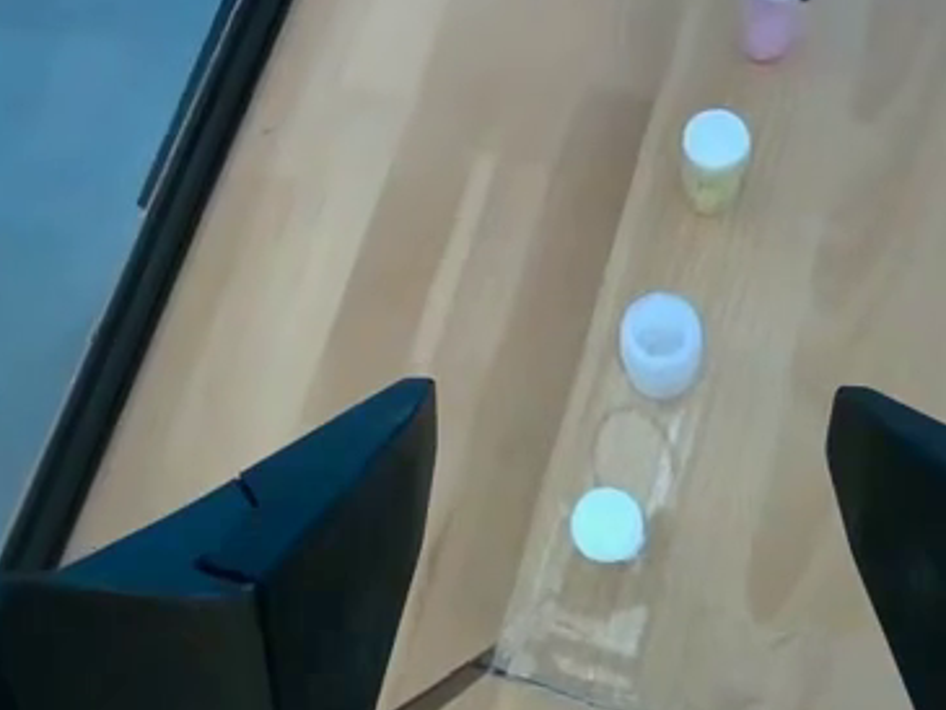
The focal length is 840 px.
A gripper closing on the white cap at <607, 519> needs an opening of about 0.027 m.
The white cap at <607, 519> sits 0.308 m from the camera.
